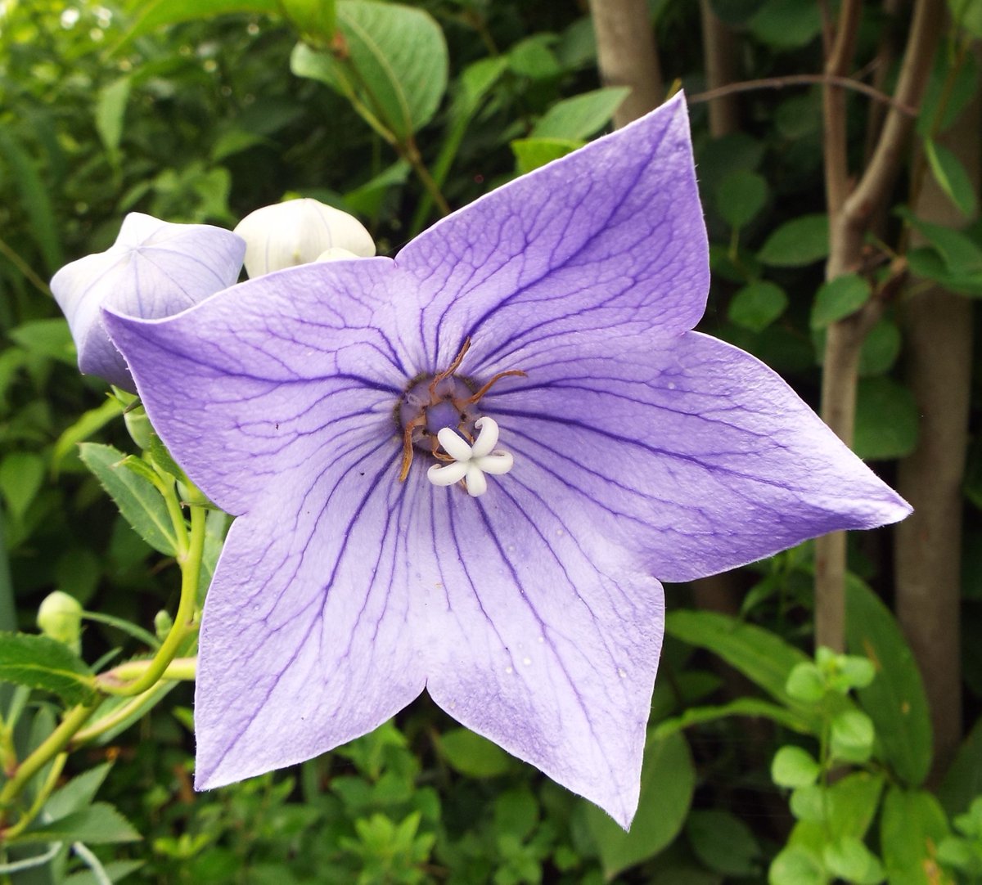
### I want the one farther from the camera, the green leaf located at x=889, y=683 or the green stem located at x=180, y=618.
The green leaf

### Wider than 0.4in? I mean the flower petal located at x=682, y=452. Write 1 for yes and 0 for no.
1

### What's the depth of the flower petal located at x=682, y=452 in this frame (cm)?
12.0cm

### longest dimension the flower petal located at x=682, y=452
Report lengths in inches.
1.6in

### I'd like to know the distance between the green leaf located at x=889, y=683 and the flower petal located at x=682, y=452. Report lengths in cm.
11.5cm

